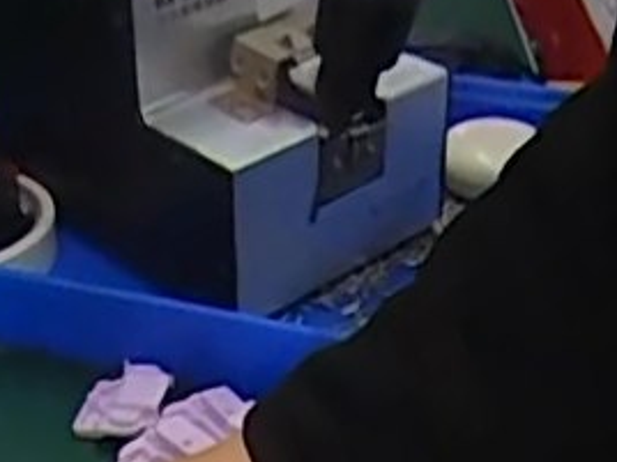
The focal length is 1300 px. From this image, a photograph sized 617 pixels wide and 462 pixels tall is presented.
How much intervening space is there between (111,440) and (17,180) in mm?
162

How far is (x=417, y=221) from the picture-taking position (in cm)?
56.9

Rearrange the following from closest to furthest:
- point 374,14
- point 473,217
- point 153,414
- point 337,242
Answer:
1. point 473,217
2. point 374,14
3. point 153,414
4. point 337,242

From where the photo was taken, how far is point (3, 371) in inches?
20.06

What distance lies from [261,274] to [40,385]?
9.7 cm

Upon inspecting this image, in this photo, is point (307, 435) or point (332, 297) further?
point (332, 297)

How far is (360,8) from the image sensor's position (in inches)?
16.75

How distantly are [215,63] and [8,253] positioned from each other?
11.8 centimetres

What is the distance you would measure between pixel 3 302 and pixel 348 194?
0.14 metres

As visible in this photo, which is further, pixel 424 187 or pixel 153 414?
pixel 424 187

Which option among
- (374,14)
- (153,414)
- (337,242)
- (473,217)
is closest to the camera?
(473,217)

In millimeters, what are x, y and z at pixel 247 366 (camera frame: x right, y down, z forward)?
(-24, 53, 501)

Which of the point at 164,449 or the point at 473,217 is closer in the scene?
the point at 473,217

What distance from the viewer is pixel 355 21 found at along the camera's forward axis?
428 mm

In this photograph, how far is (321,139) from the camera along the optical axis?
503mm

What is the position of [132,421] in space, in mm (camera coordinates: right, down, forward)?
(-64, 70, 470)

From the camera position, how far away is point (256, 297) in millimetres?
518

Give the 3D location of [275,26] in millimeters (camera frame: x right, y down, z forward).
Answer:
(-14, -82, 525)

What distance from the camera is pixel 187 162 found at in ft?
1.63

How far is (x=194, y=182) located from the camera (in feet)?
1.64

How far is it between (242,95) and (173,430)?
0.14 metres

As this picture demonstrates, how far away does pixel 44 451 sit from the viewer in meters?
0.47

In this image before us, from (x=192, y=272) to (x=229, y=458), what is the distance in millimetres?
170
